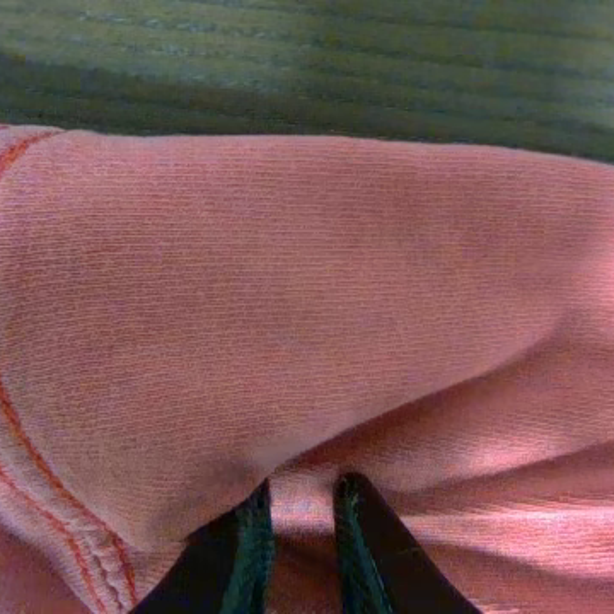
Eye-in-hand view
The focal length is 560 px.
Prompt: Say how far the tool tip is from the fabric at pixel column 96, row 326. (Unit: millimeters) No need to be exact.
Response: about 45 mm

